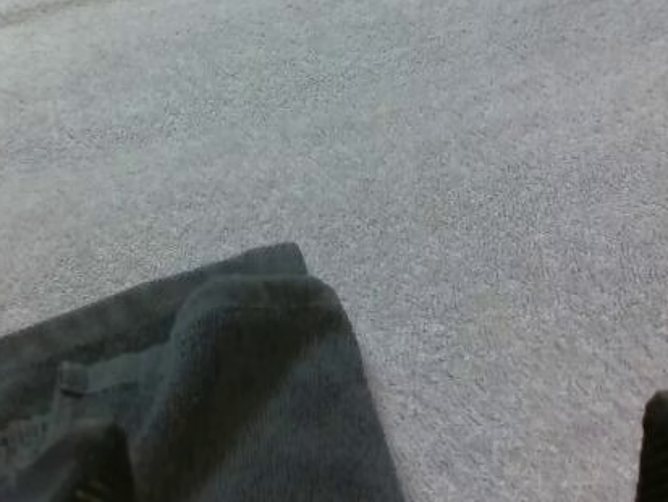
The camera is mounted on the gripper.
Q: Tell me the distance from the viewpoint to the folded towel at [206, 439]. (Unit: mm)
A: The range from the camera to the folded towel at [206, 439] is 310 millimetres.
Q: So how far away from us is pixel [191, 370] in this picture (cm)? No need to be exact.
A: The depth of pixel [191, 370] is 33 centimetres.
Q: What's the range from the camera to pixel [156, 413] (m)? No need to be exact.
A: Measured from the camera, pixel [156, 413] is 0.31 metres away.
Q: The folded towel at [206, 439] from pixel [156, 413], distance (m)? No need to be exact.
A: The actual distance between the folded towel at [206, 439] and pixel [156, 413] is close to 0.02 metres.
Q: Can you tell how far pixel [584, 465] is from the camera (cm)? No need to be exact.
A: From the viewpoint of this photo, pixel [584, 465] is 31 centimetres away.
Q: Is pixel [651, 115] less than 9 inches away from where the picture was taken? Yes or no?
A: No
